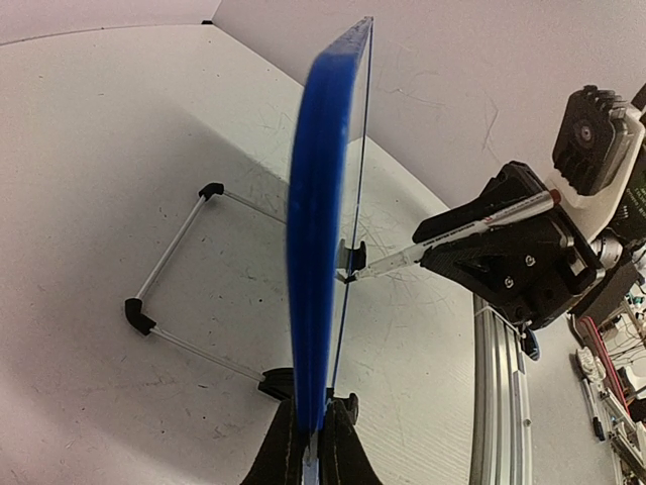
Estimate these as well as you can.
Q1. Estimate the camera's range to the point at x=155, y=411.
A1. 167 mm

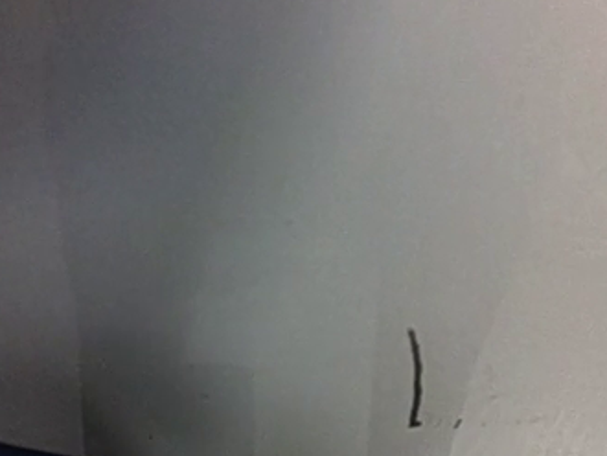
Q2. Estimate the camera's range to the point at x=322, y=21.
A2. 120 mm

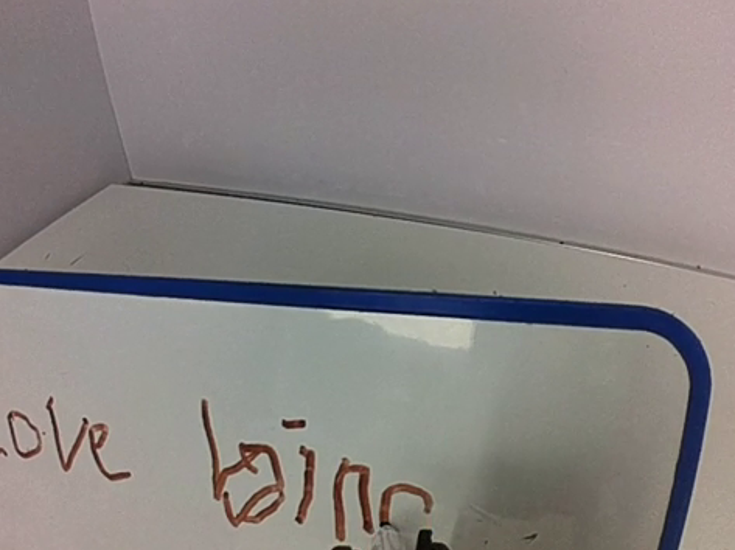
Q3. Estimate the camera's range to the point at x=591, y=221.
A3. 540 mm

